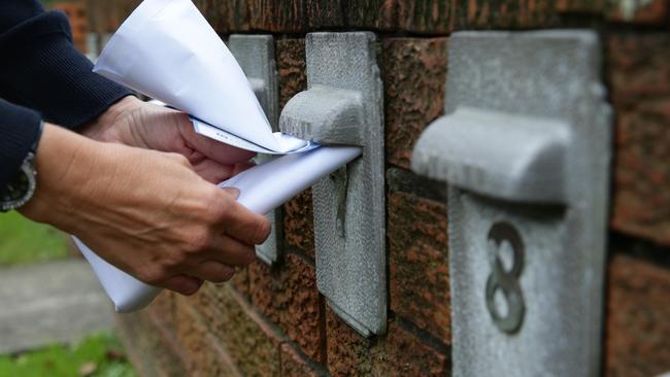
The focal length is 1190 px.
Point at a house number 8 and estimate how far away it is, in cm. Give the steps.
Location: (505, 279)
Opposite edges: (503, 223), (508, 333)
Apparent size = √((508 - 503)² + (333 - 223)²) = 110 px
Real size ≈ 5.3 cm
Depth = focal length × real size / apparent size = 1190 × 5.3 / 110 = 57.3 cm
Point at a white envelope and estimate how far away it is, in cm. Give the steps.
Location: (253, 196)
Opposite edges: (104, 288), (354, 146)
Apparent size = √((354 - 104)² + (288 - 146)²) = 288 px
Real size ≈ 16.6 cm
Depth = focal length × real size / apparent size = 1190 × 16.6 / 288 = 68.6 cm
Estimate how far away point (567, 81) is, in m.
0.52
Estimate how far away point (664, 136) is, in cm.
49.7
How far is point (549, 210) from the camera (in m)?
0.54
